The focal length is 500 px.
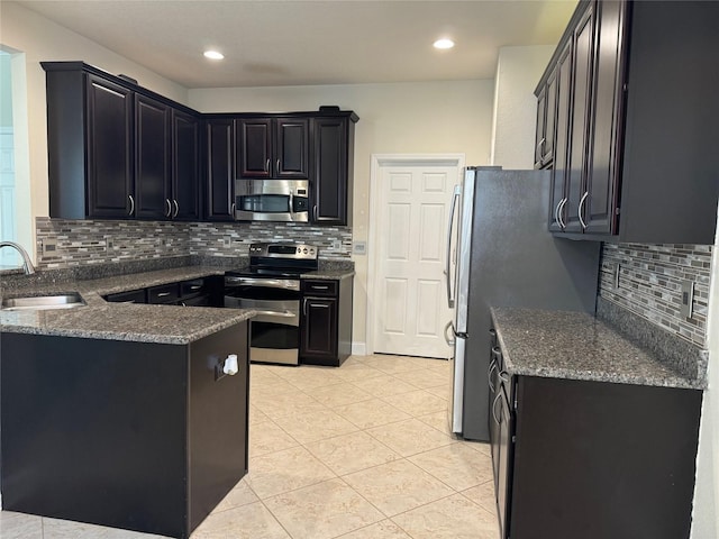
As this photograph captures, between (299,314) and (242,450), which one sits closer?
(242,450)

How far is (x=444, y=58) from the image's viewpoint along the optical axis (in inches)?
161

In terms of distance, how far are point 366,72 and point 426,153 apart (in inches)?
37.3

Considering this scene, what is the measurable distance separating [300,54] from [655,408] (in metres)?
3.59

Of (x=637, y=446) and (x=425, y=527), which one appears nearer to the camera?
(x=637, y=446)

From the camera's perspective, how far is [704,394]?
1645 millimetres

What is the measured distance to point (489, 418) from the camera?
3.03 m

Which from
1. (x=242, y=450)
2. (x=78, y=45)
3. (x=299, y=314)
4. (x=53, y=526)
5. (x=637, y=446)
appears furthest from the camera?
(x=299, y=314)

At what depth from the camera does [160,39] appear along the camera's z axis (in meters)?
3.80

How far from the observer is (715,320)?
1.62m

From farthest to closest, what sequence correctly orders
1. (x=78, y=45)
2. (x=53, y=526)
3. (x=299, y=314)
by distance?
(x=299, y=314), (x=78, y=45), (x=53, y=526)

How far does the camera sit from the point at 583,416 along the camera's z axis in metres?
1.75

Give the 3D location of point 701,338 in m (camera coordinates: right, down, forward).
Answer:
(1.16, 0.23, 1.69)

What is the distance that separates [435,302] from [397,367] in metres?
0.80

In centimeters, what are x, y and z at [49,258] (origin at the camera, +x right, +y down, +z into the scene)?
(-220, -8, 353)

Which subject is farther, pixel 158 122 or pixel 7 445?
pixel 158 122

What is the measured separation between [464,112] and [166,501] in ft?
13.4

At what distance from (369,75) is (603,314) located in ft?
10.0

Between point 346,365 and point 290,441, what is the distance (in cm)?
175

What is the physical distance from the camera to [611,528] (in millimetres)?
1741

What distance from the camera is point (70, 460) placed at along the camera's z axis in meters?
2.17

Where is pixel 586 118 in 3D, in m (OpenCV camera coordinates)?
(0.95, -0.63, 2.08)

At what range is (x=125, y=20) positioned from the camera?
344cm
